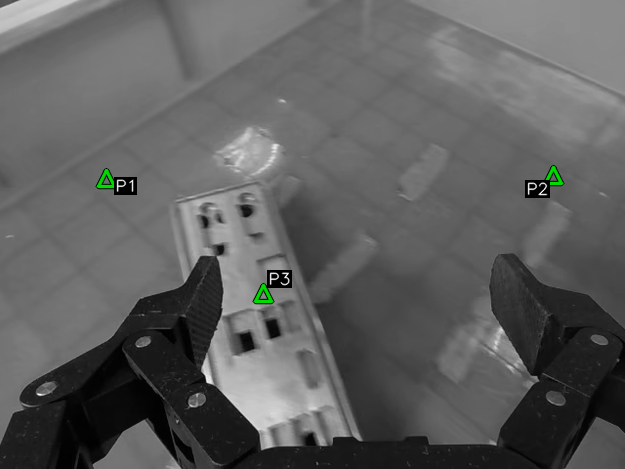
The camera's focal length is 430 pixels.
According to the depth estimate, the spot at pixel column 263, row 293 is 175 mm from the camera.
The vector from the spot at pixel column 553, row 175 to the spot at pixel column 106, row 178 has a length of 250 mm.
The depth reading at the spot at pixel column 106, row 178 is 237 mm.
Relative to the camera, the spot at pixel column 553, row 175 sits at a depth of 235 mm.
